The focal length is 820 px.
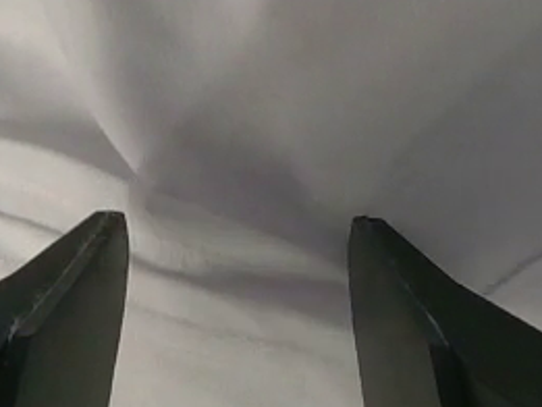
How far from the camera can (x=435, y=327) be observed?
9.2 cm

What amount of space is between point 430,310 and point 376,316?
0.023 m

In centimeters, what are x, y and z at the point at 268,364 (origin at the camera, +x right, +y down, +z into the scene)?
(-0.1, 3.6, 18.6)

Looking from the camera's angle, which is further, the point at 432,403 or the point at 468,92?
the point at 468,92

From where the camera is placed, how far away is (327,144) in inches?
5.99

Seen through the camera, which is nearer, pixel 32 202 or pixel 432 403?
pixel 432 403

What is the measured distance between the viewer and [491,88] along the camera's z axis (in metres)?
0.134

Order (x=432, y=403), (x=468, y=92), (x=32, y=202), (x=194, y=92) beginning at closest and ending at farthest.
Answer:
(x=432, y=403), (x=468, y=92), (x=194, y=92), (x=32, y=202)

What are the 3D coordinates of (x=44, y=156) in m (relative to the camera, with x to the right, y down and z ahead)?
(-0.049, -0.010, 0.175)

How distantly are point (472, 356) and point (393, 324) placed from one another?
0.91 inches

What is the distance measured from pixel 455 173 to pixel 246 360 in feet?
0.232

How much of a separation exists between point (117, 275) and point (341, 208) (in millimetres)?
46

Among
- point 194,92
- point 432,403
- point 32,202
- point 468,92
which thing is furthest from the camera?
point 32,202

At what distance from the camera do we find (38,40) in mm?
164

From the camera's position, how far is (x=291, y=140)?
0.507 ft

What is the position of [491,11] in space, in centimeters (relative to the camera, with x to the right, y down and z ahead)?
(3.5, -3.1, 12.7)

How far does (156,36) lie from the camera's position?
153 mm

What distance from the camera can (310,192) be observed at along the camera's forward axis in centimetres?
15.9

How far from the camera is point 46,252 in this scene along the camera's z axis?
0.386ft

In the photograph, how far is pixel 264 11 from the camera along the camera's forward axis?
14.3 cm
